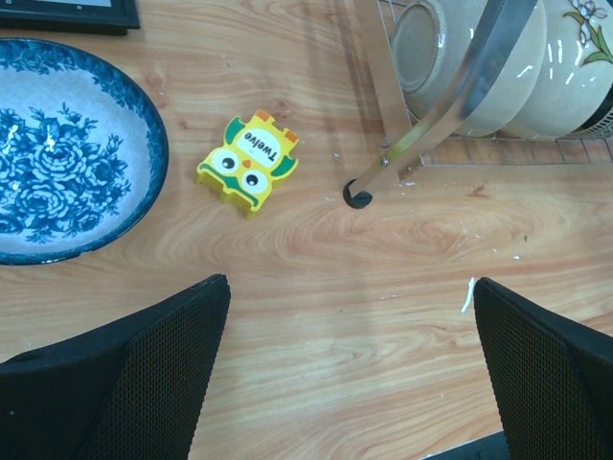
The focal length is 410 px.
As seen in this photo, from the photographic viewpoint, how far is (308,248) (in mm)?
304

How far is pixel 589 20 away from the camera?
0.258 m

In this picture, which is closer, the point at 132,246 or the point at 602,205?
the point at 132,246

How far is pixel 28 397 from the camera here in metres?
0.063

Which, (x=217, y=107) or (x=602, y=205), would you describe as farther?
(x=602, y=205)

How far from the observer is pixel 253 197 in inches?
11.10

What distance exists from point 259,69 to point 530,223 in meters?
0.288

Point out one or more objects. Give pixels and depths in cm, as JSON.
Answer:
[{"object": "blue floral bowl", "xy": [34, 158], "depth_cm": 25.4}, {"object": "yellow owl block", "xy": [249, 160], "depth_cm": 28.9}]

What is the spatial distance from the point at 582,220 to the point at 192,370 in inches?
17.37

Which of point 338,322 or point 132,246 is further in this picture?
point 338,322

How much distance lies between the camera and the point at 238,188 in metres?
0.281

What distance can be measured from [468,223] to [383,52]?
16.7 cm

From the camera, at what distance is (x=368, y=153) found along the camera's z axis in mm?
345

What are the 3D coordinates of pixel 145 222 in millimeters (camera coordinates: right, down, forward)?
(-101, -4, 274)

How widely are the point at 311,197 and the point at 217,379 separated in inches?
5.58

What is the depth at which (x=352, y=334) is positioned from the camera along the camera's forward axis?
0.295 m

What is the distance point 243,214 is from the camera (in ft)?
0.971

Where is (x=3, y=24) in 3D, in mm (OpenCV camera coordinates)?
(-183, -125, 272)
